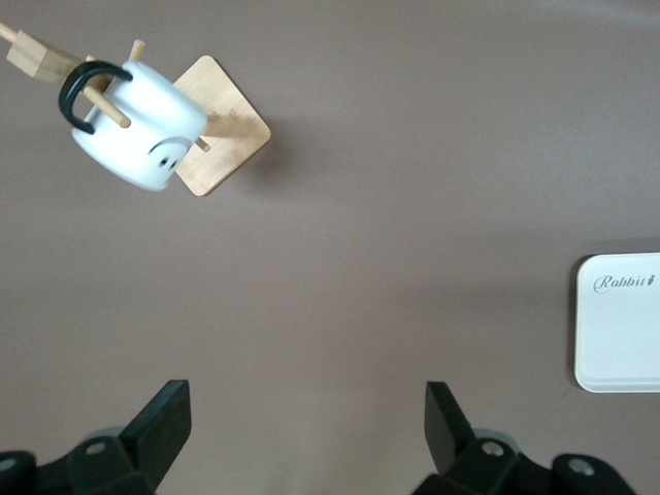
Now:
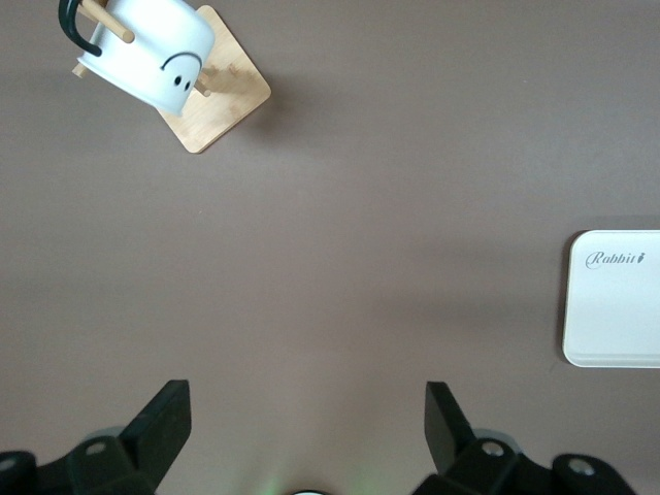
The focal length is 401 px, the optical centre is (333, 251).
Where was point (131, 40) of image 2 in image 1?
[127, 125]
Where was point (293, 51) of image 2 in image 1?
[291, 92]
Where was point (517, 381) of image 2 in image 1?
[529, 407]
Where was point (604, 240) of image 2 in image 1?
[612, 264]
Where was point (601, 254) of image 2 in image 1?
[609, 277]
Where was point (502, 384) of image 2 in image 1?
[514, 410]
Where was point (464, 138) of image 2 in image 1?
[463, 169]
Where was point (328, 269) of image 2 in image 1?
[334, 302]
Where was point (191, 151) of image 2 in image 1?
[197, 194]
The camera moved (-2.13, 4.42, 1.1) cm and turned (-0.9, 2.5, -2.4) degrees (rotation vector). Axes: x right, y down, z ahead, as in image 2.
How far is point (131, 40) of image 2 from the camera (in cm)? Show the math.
Match in image 1: (127, 125)
Lens distortion: small
With the camera's turn undone = (127, 125) rotated by (0.9, -2.5, 2.4) degrees = (109, 106)
Shift in y = 106 − 40 = 66 px
Pixels from centre = 106 − 251 = -145 px
Depth = (focal length × move down − pixels from centre × move ahead) ÷ shift = (401 × 4.42 − (-145) × 1.1) ÷ 66 = (1772.42 − (-159.5)) ÷ 66 = 1931.92 ÷ 66 = 29.3 cm
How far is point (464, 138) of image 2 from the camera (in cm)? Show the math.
Match in image 1: (463, 169)
Lens distortion: small
With the camera's turn undone = (463, 169) rotated by (0.9, -2.5, 2.4) degrees = (448, 169)
Shift in y = 169 − 138 = 31 px
Pixels from centre = 169 − 251 = -82 px
Depth = (focal length × move down − pixels from centre × move ahead) ÷ shift = (401 × 4.42 − (-82) × 1.1) ÷ 31 = (1772.42 − (-90.2)) ÷ 31 = 1862.62 ÷ 31 = 60.1 cm
